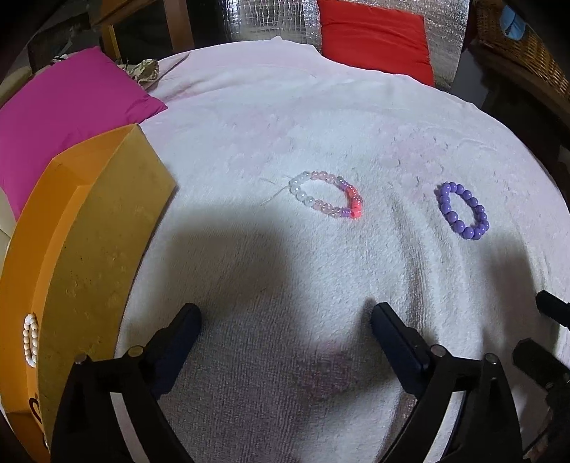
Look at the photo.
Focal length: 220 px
Which one is closer up, the spot at 378,407 or the spot at 395,179? Tell me briefly.
I'd say the spot at 378,407.

Which one is closer up, the spot at 279,81 or the spot at 255,307? Tell me briefly.
I'd say the spot at 255,307.

Which one is closer up, the spot at 254,257 or the spot at 431,115? Tell me briefly.
I'd say the spot at 254,257.

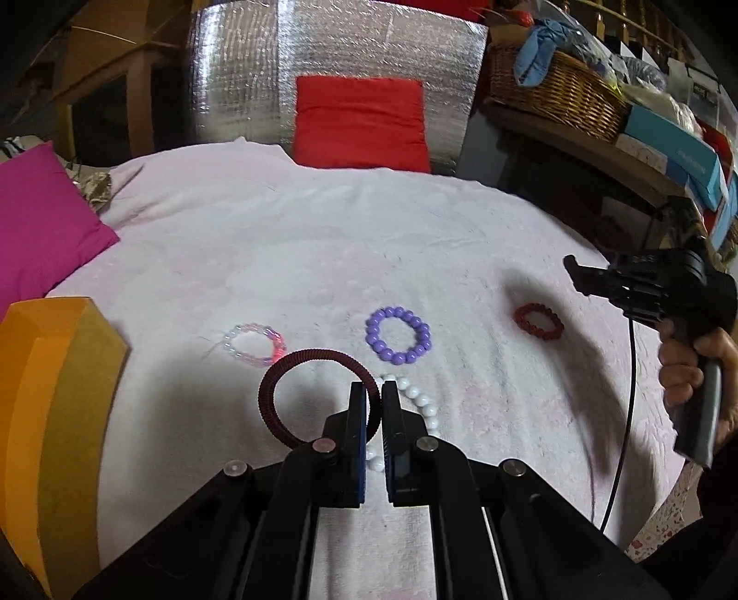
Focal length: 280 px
Which one is closer up, the pink blanket at 277,240 or the spot at 300,189? Tell me briefly.
I'd say the pink blanket at 277,240.

Which one is closer up, the spot at 286,161 or the spot at 556,237? Tell me briefly.
I'd say the spot at 556,237.

Which one is closer up, the spot at 280,250 or the spot at 410,124? Tell me briefly.
I'd say the spot at 280,250.

